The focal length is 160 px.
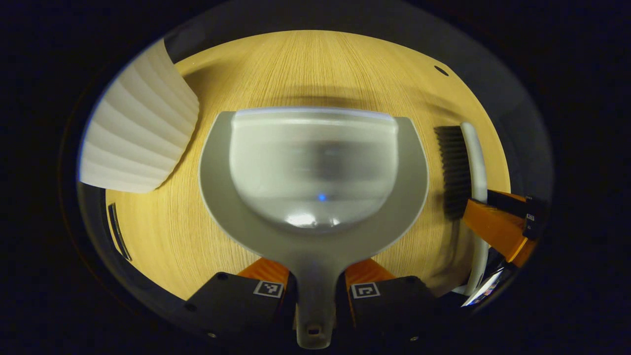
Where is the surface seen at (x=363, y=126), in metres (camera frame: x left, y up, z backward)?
(-0.050, 0.062, -0.148)

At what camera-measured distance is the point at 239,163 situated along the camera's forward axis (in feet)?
0.470

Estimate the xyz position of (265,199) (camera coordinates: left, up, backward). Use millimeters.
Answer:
(45, -20, -140)

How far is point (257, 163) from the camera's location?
0.144 m

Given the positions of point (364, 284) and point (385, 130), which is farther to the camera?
point (385, 130)

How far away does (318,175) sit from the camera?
146 mm

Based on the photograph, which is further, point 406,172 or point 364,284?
point 406,172

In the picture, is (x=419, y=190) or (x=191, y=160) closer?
(x=419, y=190)

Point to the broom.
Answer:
(463, 167)

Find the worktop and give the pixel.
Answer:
(320,64)

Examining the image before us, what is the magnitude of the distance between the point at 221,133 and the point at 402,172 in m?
0.186

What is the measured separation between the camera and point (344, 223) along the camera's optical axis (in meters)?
0.137

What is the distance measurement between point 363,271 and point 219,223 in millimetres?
106

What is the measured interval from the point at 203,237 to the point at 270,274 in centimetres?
13.7

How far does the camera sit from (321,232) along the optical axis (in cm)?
13.2

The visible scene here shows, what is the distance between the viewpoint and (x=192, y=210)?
0.160 m

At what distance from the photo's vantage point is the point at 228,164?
0.141 meters

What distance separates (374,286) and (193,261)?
229mm

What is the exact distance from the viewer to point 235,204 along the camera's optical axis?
127 mm

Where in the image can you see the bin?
(140,135)

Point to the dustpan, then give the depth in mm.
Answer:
[313,170], 146 mm
